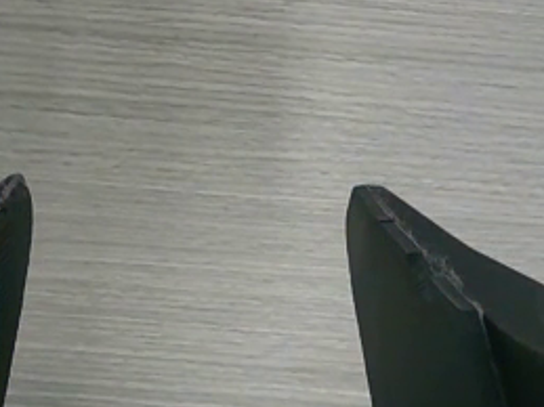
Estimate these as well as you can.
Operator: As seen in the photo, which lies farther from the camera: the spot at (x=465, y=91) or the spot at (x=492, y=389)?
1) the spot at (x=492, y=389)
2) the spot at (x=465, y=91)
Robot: 2
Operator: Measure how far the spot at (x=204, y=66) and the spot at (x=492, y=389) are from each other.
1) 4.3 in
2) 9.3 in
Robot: 2
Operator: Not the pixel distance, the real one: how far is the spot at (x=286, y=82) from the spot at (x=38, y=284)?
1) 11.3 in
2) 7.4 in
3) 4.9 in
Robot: 3
